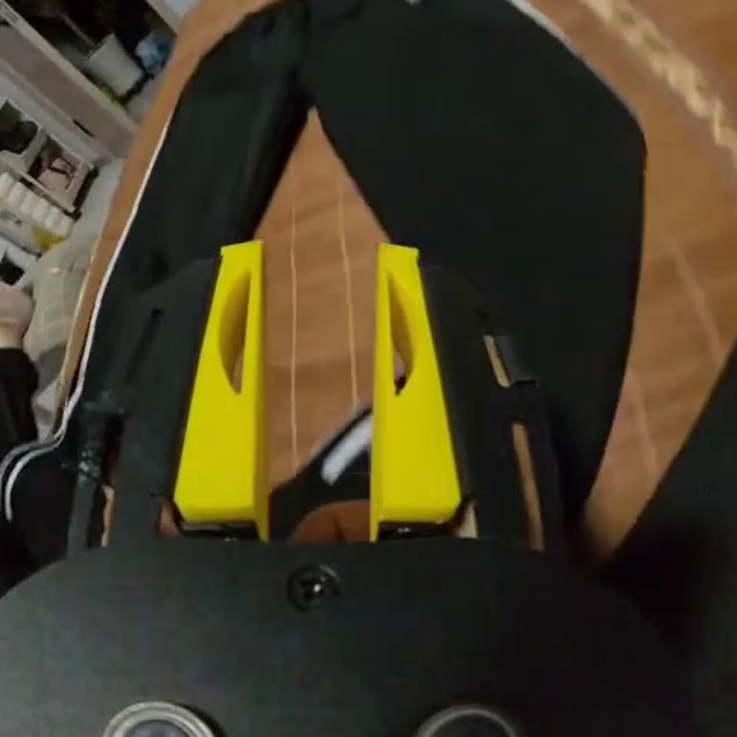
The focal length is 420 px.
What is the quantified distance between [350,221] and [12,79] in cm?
256.1

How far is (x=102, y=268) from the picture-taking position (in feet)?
1.865

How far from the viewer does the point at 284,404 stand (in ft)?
1.200

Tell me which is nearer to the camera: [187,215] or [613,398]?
[613,398]

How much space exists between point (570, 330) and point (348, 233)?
22.4cm

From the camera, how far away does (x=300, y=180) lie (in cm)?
44.4

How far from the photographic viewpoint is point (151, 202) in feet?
1.784

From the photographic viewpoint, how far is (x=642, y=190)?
276 millimetres

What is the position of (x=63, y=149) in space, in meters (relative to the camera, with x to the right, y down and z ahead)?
(-1.835, -1.217, 1.857)

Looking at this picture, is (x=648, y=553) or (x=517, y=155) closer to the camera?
(x=648, y=553)

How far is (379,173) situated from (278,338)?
187 millimetres

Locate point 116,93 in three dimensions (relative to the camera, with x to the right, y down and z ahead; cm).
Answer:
(-188.5, -196.2, 230.9)

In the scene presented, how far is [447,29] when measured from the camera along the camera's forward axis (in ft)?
1.303

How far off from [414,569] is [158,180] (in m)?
0.673

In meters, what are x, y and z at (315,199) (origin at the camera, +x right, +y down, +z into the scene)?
(-0.056, -0.179, 0.424)

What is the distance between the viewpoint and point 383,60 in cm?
42.4

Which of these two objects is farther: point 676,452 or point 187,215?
point 187,215

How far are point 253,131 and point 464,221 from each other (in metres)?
0.322

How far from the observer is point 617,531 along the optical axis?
239mm

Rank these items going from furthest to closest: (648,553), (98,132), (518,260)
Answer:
(98,132) > (518,260) > (648,553)

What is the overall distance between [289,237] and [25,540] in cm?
51.9

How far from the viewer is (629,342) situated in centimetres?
26.1

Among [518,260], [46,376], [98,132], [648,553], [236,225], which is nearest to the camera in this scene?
[648,553]
